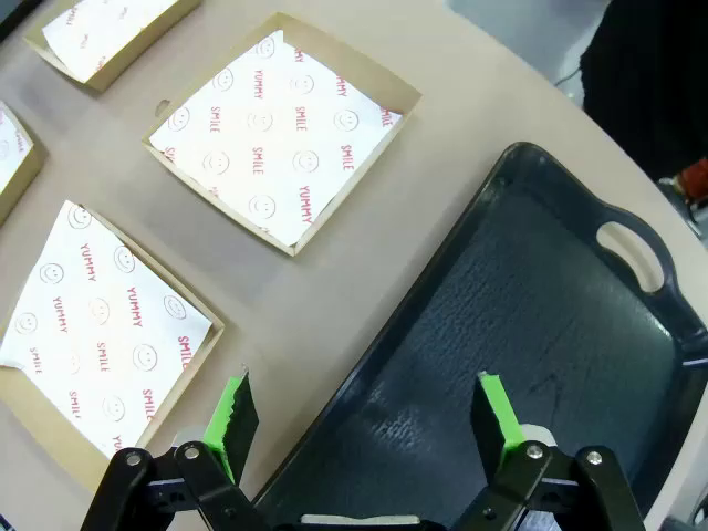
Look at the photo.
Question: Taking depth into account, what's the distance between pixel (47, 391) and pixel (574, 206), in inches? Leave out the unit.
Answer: 16.0

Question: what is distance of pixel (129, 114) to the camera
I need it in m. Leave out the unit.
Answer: 0.247

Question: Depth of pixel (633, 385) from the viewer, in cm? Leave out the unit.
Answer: 27.0

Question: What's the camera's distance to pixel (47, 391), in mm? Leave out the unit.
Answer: 206

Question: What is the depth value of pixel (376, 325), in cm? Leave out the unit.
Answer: 25.0

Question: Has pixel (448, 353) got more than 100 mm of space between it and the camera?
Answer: yes

